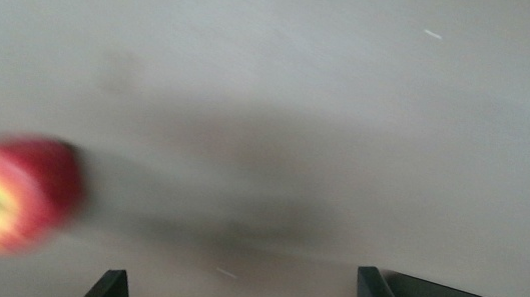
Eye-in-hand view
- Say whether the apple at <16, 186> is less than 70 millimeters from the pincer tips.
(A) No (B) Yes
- A
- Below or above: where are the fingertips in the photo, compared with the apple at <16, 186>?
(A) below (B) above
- A
